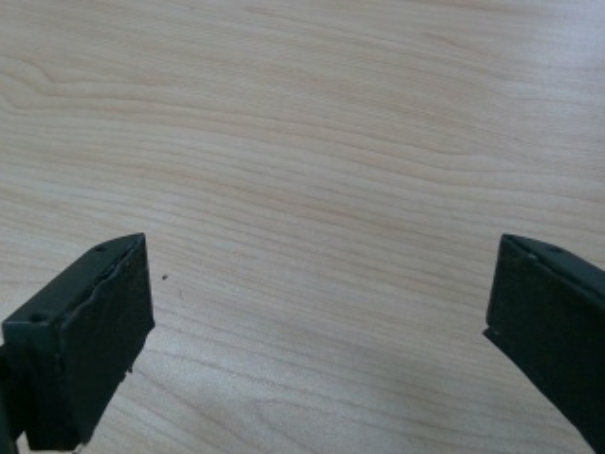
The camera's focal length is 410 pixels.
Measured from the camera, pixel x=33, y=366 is 0.059m away.
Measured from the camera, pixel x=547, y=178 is 0.175m away.
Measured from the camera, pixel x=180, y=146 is 0.187m away.
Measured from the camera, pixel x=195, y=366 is 0.128m away.
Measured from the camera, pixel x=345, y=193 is 0.170m away.
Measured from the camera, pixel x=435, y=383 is 0.126m away.
